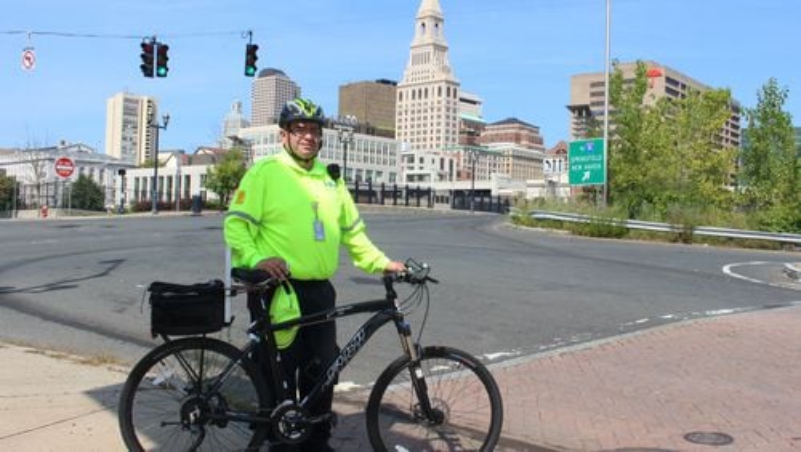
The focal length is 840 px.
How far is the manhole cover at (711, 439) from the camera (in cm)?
545.7
